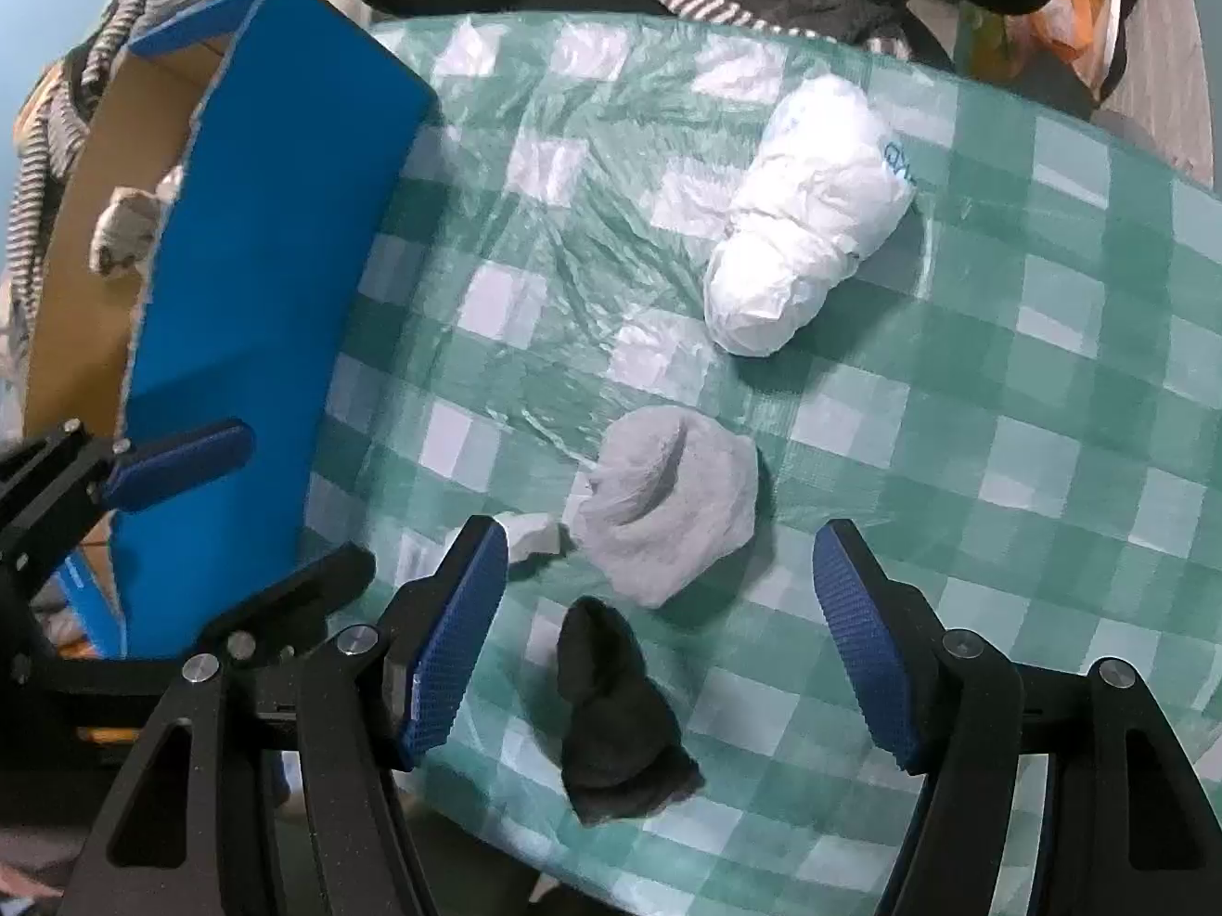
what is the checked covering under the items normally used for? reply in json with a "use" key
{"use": "covering and protecting a table"}
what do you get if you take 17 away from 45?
45 minus 17 is 28.
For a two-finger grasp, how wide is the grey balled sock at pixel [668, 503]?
63 mm
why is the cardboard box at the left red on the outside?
it's actually blue on the outside, not red.
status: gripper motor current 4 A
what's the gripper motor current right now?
4 A
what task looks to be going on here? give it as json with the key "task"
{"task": "picking up small soft items from a table with a gripper"}
